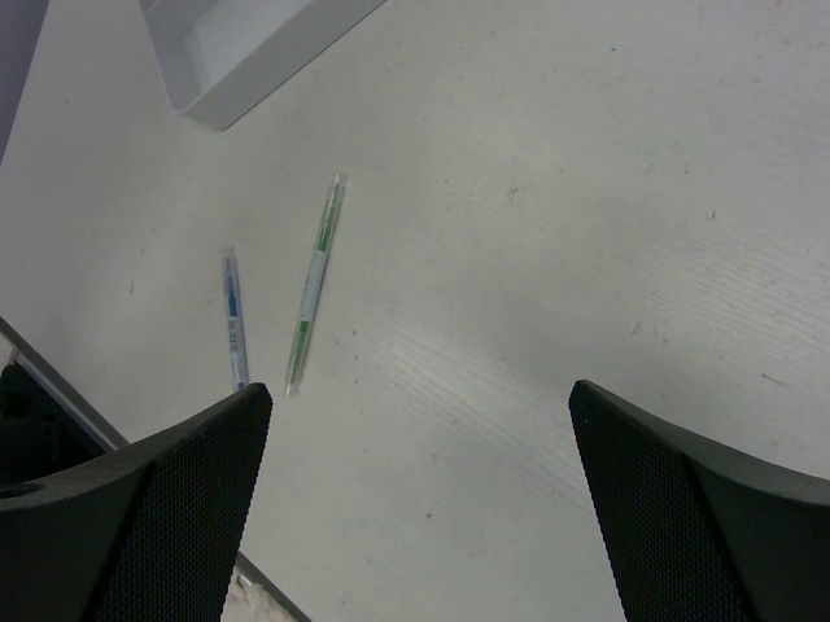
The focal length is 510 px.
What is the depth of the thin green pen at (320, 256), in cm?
34.7
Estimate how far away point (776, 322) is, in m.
0.232
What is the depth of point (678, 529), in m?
0.086
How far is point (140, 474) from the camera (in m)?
0.083
